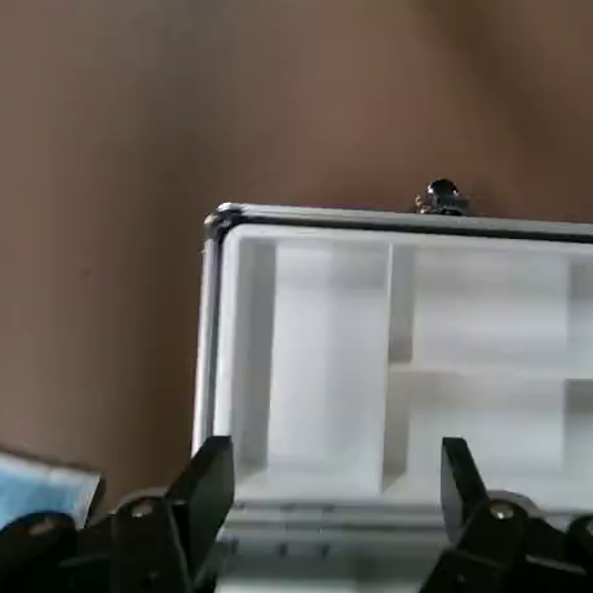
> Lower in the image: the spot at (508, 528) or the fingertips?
The spot at (508, 528).
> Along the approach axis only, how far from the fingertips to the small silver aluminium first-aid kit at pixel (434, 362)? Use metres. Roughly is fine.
0.13 m.
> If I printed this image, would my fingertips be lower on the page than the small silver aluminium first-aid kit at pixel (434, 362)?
Yes.
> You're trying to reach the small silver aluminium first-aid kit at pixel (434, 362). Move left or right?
Right.
